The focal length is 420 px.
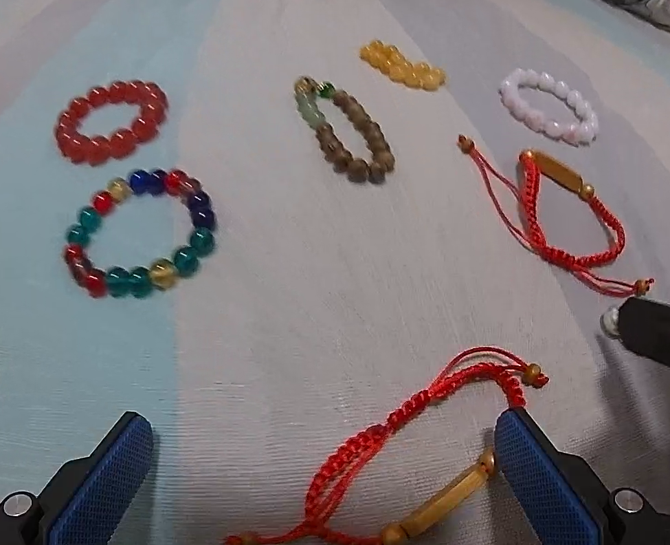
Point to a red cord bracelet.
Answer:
[389, 462]

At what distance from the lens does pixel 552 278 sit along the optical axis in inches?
5.99

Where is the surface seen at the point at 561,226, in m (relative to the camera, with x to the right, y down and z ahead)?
(0.101, -0.022, 0.168)

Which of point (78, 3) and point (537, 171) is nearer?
point (537, 171)

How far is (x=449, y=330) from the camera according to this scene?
13.7 centimetres

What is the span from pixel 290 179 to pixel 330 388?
3.54 inches

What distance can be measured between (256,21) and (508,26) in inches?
8.92

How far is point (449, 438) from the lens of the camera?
11.6cm

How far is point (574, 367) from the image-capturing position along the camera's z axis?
13.1 cm

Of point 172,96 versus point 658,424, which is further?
point 172,96

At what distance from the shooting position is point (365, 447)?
11.2cm

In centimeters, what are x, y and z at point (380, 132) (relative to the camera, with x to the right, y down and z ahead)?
(2.1, -6.5, 18.7)

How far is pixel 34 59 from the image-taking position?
0.280 metres

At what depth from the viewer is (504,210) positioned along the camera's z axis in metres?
0.171

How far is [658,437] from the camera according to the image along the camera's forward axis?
0.377 feet

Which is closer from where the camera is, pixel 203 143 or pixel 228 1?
pixel 203 143

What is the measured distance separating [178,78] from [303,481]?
0.231 m

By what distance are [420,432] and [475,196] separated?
0.342ft
